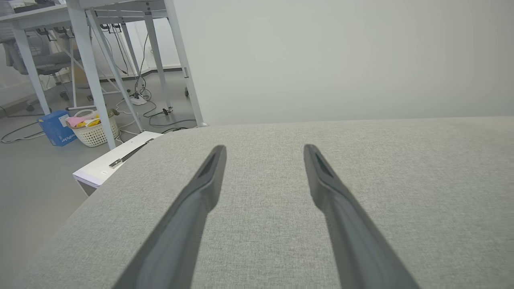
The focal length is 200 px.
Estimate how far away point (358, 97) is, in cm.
62.7
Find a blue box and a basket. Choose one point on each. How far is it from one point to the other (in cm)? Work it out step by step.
Blue box: pixel (61, 135), depth ~ 128.9 cm
Basket: pixel (90, 135), depth ~ 119.7 cm
Offset across the image ~ 29.7 cm
Depth offset = 128.9 - 119.7 = 9.2 cm
Straight-line distance = sqrt(offset across the image**2 + depth offset**2) = sqrt(29.7**2 + 9.2**2) = 31.1 cm
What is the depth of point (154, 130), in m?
1.341
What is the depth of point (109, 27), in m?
1.792
